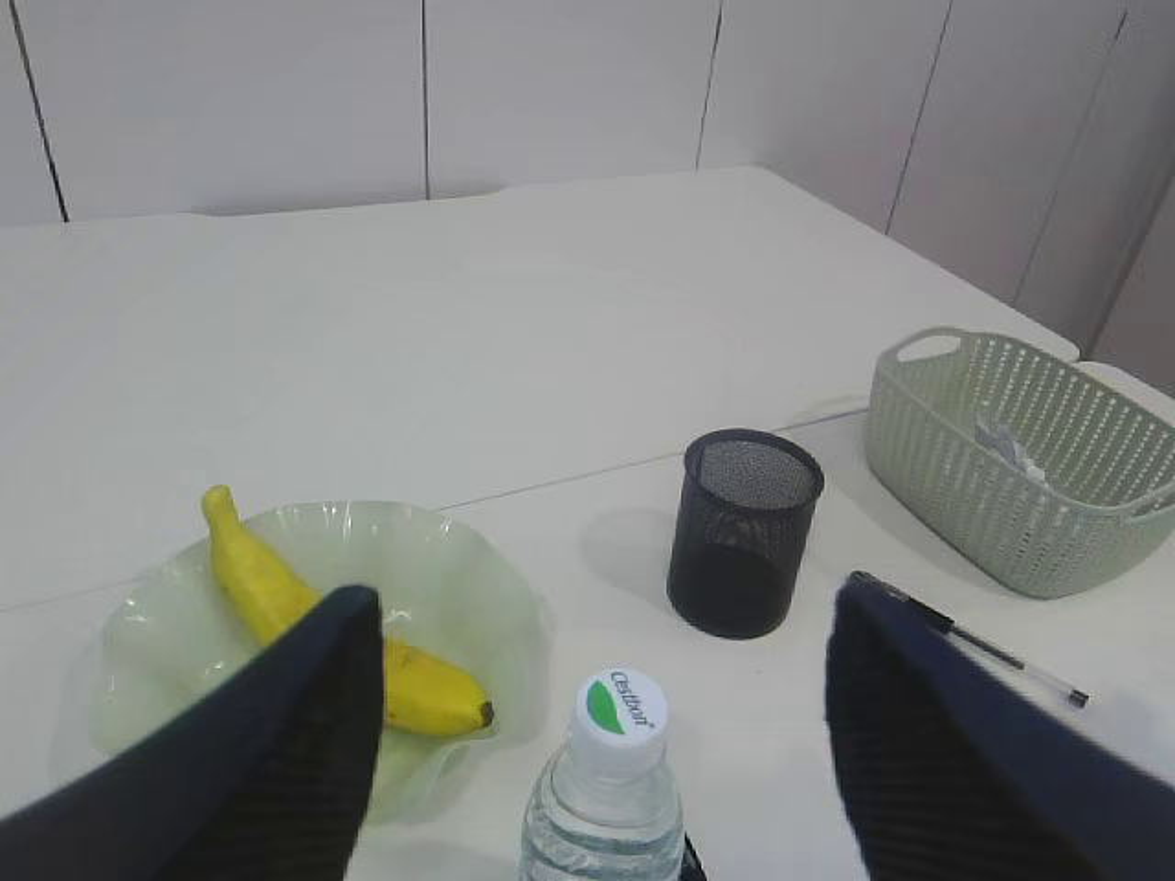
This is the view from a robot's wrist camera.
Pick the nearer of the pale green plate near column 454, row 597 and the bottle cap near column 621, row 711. The bottle cap
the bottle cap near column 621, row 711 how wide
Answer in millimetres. Approx. 30 mm
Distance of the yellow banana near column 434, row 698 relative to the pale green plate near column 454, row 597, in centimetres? Approx. 8.8 cm
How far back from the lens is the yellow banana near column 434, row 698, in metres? Approx. 0.450 m
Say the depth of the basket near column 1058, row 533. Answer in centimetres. Approx. 56.7 cm
